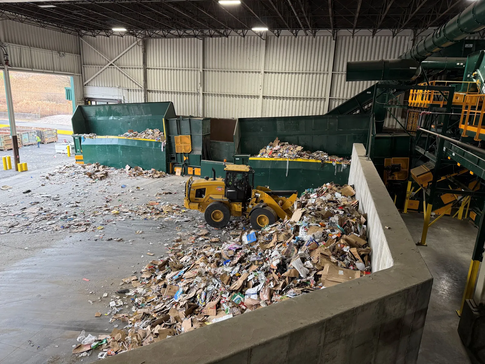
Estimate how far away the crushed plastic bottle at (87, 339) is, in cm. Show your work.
Edges: (84, 344), (93, 335)
Actual size ≈ 18.9 cm
Size in the image = sqrt((93 - 84)^2 + (344 - 335)^2) = 13 px
Focal length ≈ 310 px
Distance from the camera = focal length * actual size / size in the image = 310 * 18.9 / 13 = 450.7 cm
